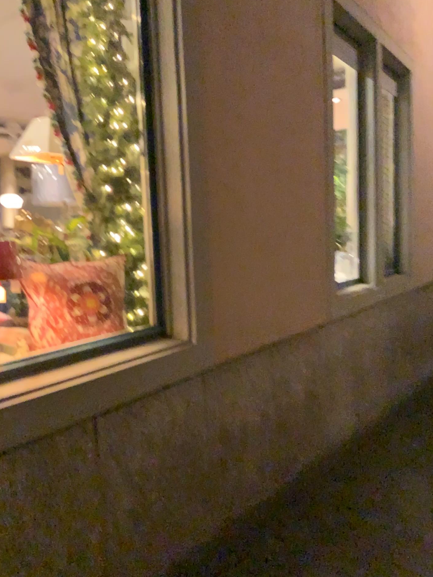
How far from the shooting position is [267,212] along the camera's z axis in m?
2.70

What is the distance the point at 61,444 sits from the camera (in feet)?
5.28

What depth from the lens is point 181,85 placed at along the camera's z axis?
2097mm

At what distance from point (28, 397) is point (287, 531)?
1.59m

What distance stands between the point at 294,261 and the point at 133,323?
1157mm

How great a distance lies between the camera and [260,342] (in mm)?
2654

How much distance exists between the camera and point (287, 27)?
111 inches

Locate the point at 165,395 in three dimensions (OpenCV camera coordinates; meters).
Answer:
(-0.21, 0.44, 2.02)

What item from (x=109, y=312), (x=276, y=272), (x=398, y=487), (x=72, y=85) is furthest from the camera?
(x=398, y=487)

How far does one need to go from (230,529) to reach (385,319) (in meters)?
2.56

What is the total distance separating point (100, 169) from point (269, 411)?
153 centimetres

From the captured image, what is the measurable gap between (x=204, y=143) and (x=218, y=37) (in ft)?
1.73

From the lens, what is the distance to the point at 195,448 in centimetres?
216

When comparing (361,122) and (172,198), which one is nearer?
(172,198)

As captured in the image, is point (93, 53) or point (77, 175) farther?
point (77, 175)

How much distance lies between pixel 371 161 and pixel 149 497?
3.45m

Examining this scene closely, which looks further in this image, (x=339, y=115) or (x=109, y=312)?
(x=339, y=115)

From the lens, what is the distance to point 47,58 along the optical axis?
216 centimetres

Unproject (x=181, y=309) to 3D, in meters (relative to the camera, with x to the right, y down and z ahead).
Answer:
(-0.15, 0.09, 2.19)

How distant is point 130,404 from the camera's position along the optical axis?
6.12 ft

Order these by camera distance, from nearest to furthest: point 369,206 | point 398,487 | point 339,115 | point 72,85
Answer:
point 72,85
point 398,487
point 339,115
point 369,206

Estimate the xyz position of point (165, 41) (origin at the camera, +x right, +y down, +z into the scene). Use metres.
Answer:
(-0.22, -1.05, 2.09)

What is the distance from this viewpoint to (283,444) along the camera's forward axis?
9.22 feet
